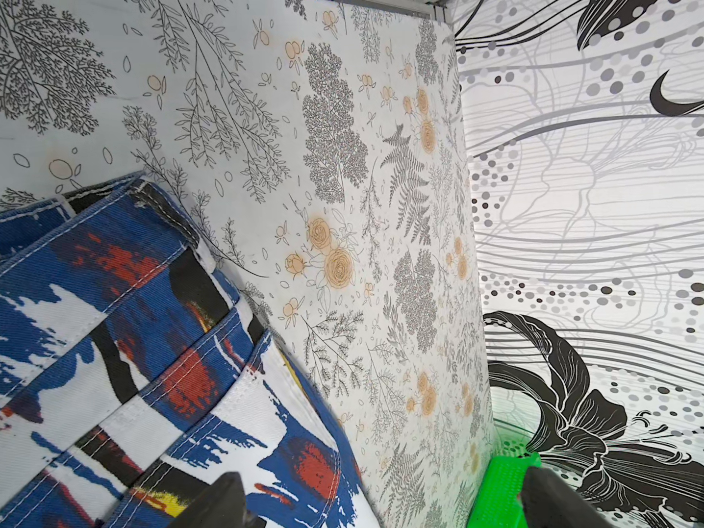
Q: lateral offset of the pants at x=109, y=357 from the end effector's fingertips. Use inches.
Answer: left 5.6
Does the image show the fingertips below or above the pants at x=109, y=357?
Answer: below
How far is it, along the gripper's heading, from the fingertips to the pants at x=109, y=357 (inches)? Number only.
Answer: 3.1
